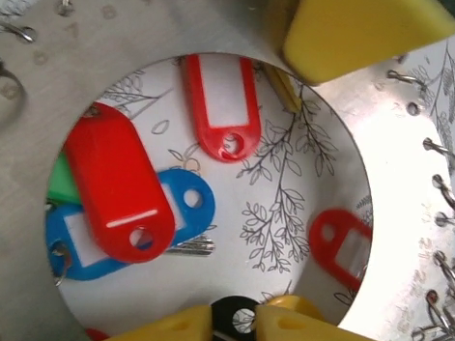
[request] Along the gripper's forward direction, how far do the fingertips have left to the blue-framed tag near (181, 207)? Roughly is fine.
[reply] about 0.03 meters
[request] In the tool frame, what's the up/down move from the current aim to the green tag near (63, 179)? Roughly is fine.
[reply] up by 0.03 meters
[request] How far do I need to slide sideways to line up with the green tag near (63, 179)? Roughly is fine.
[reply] left by 0.04 meters
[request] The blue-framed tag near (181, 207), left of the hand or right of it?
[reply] left
